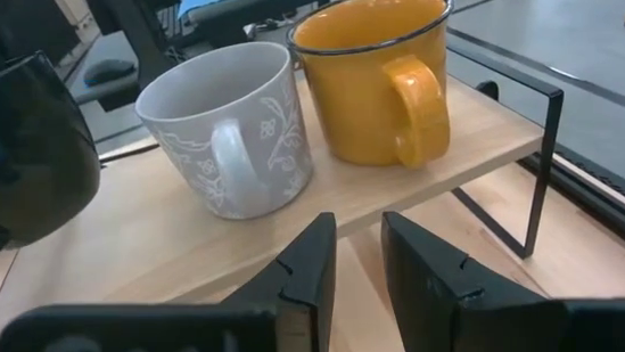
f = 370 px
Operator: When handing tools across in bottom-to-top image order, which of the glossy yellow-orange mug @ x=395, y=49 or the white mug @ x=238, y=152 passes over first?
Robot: The white mug
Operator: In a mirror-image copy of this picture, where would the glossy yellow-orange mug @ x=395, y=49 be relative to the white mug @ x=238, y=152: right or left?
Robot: Left
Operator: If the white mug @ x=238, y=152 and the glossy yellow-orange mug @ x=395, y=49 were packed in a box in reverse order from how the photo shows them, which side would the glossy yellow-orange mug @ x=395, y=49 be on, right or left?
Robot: Left
